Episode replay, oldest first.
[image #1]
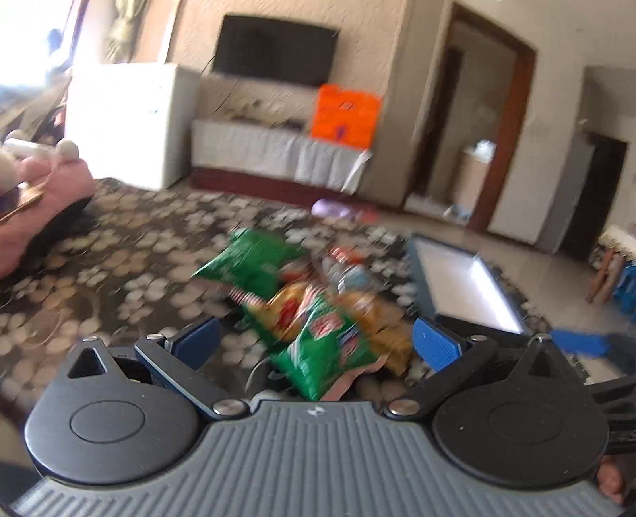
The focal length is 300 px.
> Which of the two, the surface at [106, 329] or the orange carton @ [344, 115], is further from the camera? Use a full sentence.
In this photo, of the surface at [106, 329] and the orange carton @ [344, 115], the more distant one is the orange carton @ [344, 115].
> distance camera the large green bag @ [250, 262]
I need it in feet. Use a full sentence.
Seen from the camera, the large green bag @ [250, 262] lies at a depth of 1.2 feet.
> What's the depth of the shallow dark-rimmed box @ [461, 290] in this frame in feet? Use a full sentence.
The shallow dark-rimmed box @ [461, 290] appears at a camera distance of 1.7 feet.
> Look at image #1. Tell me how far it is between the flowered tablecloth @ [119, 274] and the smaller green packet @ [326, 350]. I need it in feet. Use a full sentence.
The estimated distance from the smaller green packet @ [326, 350] to the flowered tablecloth @ [119, 274] is 1.0 feet.
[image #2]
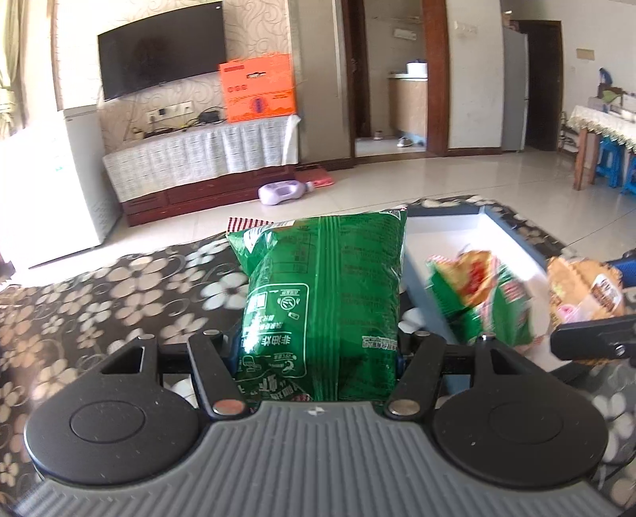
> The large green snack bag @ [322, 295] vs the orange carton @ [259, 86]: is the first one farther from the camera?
nope
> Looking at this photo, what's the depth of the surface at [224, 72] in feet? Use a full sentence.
Looking through the camera, the surface at [224, 72] is about 4.6 feet away.
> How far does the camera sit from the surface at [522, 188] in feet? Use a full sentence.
Looking through the camera, the surface at [522, 188] is about 6.0 feet away.
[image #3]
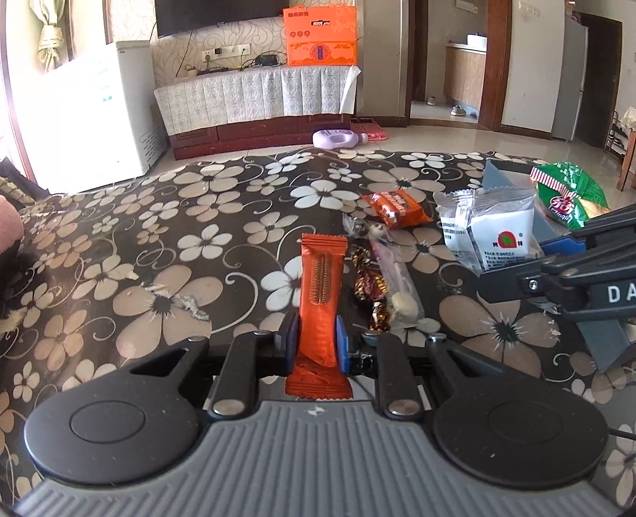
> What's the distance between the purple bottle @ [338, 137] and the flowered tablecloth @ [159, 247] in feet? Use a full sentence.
The distance from the purple bottle @ [338, 137] to the flowered tablecloth @ [159, 247] is 5.0 feet.
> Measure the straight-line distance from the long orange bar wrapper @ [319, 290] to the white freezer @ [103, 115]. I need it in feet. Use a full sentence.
A straight line from the long orange bar wrapper @ [319, 290] to the white freezer @ [103, 115] would be 5.8 feet long.
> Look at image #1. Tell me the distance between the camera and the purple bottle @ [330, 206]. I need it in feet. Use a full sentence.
The range from the camera to the purple bottle @ [330, 206] is 6.5 feet.
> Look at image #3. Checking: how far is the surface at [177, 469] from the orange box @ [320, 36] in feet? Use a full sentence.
The direct distance between the surface at [177, 469] and the orange box @ [320, 36] works out to 5.9 feet.
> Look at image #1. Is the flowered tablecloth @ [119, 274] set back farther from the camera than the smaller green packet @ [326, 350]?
yep
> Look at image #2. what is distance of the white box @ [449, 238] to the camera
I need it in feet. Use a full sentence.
The camera's distance to the white box @ [449, 238] comes out to 1.3 feet.
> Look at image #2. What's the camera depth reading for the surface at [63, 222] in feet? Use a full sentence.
The camera sees the surface at [63, 222] at a depth of 4.2 feet.
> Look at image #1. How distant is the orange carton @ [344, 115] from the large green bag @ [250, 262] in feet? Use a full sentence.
The Euclidean distance from the large green bag @ [250, 262] to the orange carton @ [344, 115] measures 5.6 feet.
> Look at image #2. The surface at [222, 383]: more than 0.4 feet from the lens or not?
nope
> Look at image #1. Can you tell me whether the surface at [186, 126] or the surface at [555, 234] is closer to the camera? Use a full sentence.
Between the surface at [186, 126] and the surface at [555, 234], the one more in the foreground is the surface at [186, 126].
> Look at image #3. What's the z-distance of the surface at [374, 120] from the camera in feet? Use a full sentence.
Judging by eye, the surface at [374, 120] is 6.7 feet from the camera.
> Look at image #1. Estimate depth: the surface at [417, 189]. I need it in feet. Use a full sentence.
The camera's distance to the surface at [417, 189] comes out to 12.1 feet.
